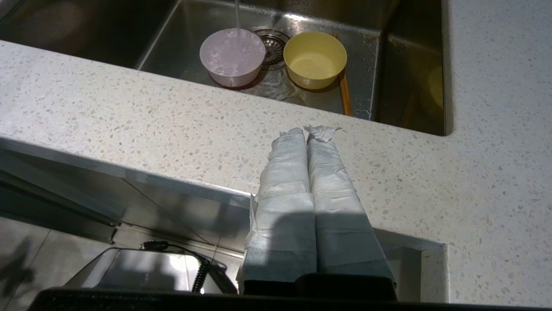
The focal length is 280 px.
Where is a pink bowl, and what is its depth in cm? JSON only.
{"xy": [233, 56], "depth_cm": 52.7}
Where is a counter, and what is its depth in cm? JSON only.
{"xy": [129, 112], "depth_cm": 24.2}
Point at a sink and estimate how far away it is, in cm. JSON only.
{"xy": [181, 35], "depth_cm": 60.1}
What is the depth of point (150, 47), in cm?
57.9
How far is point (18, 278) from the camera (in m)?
0.901
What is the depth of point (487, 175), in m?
0.228
